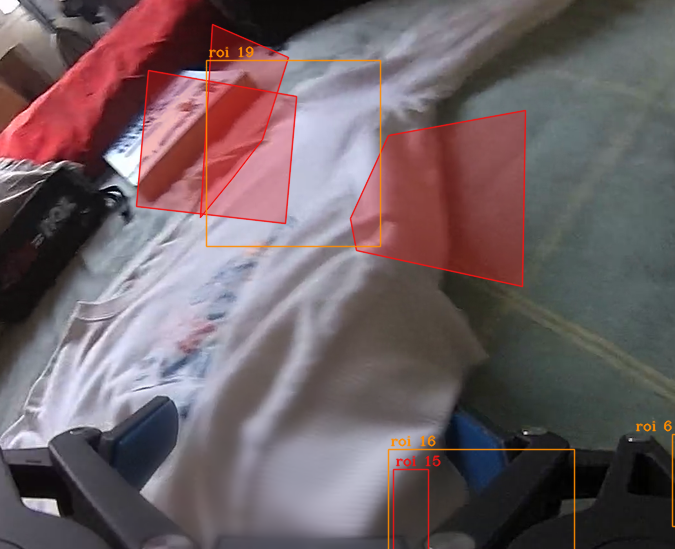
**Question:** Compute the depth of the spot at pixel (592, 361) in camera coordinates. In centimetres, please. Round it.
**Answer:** 16 centimetres

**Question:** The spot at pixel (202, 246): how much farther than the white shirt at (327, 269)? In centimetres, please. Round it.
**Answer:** 18 centimetres

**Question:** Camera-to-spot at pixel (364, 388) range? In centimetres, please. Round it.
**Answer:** 14 centimetres

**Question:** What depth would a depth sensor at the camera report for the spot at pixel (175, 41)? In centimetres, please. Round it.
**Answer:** 70 centimetres

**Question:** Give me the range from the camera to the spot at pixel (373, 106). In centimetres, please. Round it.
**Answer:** 33 centimetres

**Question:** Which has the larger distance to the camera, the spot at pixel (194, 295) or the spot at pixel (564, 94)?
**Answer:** The spot at pixel (194, 295)

